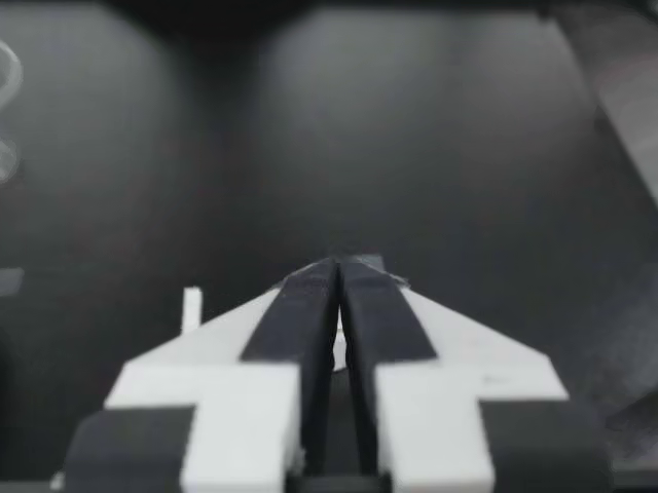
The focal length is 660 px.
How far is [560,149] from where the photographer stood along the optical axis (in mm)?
480

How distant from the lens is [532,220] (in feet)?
1.419

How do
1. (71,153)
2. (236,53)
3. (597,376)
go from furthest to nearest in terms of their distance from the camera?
1. (236,53)
2. (71,153)
3. (597,376)

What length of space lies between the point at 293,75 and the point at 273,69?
0.017m

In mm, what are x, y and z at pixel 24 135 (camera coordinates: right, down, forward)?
(-220, -74, 444)

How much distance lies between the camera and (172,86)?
0.487 metres

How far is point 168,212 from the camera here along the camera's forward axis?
412 millimetres

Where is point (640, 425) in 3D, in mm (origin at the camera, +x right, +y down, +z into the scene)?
(154, 97, 347)

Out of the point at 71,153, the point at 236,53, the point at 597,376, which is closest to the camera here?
the point at 597,376

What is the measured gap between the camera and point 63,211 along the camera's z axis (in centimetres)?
40.5

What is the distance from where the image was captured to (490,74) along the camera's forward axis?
53.1 centimetres

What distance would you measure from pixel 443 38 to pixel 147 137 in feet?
0.865

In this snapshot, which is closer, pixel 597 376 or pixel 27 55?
pixel 597 376

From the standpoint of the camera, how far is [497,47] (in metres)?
0.557

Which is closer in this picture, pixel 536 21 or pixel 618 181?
pixel 618 181

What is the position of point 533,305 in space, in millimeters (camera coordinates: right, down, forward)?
(109, 37, 389)

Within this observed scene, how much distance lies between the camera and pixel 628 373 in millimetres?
367

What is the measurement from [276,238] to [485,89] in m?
0.224

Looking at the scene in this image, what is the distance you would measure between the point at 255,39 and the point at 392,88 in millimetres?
121

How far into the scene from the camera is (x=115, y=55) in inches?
19.87

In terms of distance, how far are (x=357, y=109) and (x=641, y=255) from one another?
222mm

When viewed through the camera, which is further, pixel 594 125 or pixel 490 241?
pixel 594 125

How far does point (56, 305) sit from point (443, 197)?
0.247 m
